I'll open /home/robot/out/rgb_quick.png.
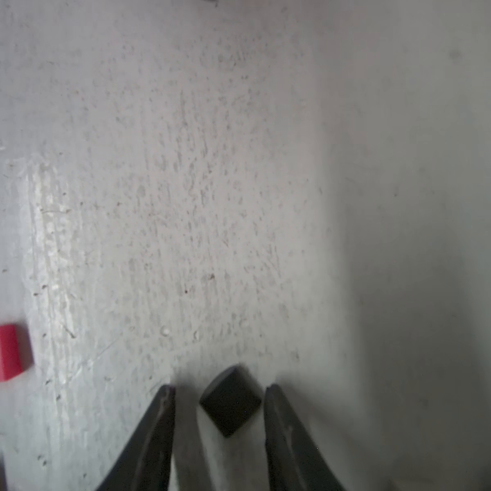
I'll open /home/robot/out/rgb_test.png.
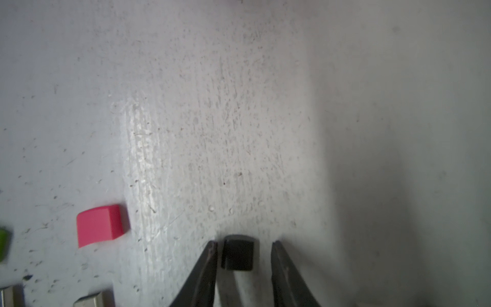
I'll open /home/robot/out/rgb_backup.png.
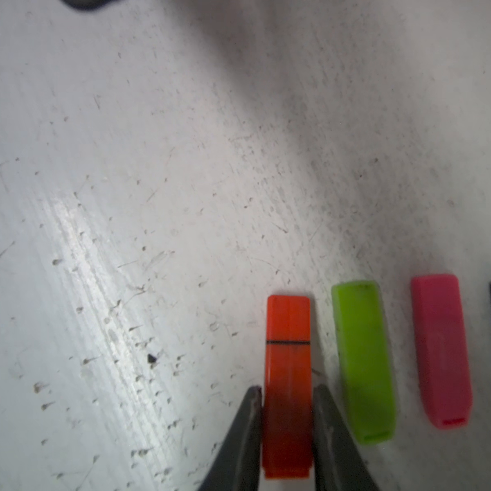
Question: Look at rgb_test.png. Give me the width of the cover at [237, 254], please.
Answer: To fit around the cover at [237, 254], the fingers should spread 1.7 cm.

